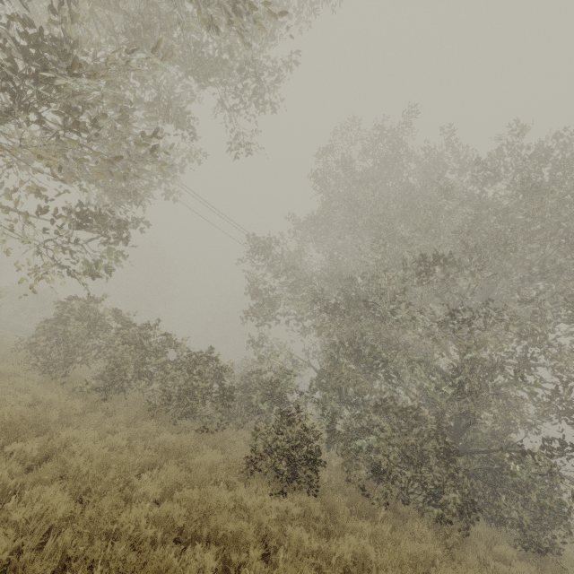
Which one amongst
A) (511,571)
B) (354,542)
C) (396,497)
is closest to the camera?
(354,542)

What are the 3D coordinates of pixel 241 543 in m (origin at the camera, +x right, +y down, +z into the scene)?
(-0.74, 4.17, 4.67)

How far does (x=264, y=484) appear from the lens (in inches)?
289

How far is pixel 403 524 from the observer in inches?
332

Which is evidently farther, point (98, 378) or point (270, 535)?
point (98, 378)

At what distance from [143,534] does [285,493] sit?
3624 mm

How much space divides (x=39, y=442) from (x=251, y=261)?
11.0 m

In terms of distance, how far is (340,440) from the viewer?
9.70m

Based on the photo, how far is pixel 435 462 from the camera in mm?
9117

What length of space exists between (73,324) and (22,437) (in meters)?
5.50

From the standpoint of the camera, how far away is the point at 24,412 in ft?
21.6

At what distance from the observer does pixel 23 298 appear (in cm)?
2553

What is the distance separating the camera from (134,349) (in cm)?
1038

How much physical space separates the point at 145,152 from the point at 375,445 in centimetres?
1104

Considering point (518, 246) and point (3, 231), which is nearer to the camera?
point (3, 231)

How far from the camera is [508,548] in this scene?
8094mm

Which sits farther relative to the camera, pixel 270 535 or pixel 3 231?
pixel 3 231

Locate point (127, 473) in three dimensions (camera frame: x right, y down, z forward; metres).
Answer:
(-3.03, 3.55, 5.47)

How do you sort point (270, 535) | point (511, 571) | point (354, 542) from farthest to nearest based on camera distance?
point (511, 571) > point (354, 542) > point (270, 535)

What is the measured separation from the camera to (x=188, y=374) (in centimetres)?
1062
